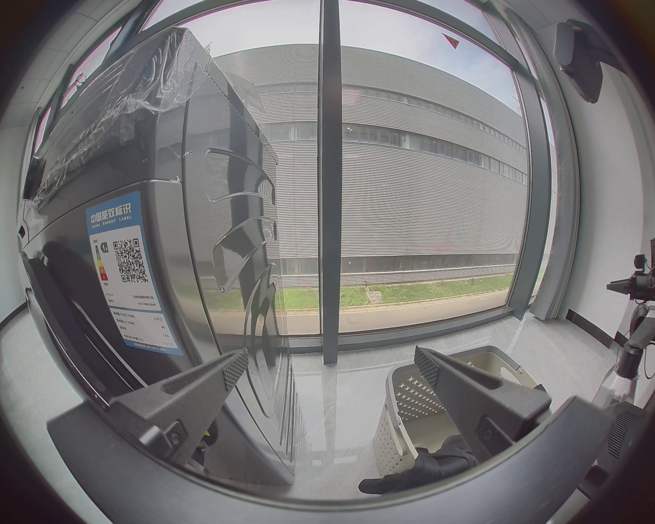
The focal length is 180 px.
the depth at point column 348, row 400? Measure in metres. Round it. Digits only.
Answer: 0.58
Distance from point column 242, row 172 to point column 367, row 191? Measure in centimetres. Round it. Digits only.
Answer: 61
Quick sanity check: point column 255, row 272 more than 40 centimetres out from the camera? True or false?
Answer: false
